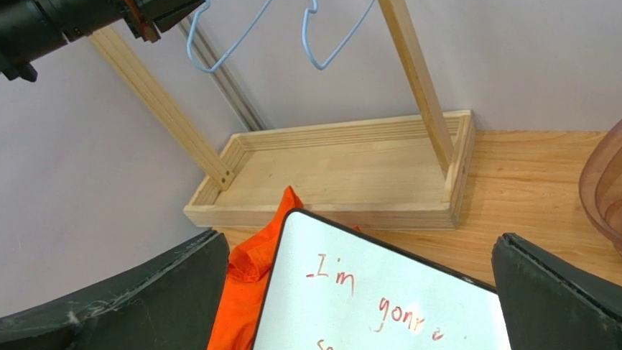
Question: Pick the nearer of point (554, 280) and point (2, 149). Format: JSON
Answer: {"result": "point (554, 280)"}

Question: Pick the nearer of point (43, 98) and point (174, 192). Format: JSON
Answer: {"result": "point (43, 98)"}

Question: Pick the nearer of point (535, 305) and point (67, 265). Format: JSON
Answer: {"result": "point (535, 305)"}

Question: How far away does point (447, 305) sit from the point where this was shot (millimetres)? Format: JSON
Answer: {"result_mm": 438}

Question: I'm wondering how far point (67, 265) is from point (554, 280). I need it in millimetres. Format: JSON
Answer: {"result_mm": 907}

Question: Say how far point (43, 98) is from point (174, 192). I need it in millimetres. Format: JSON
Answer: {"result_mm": 305}

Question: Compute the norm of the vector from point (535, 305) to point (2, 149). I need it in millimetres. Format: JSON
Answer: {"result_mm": 854}

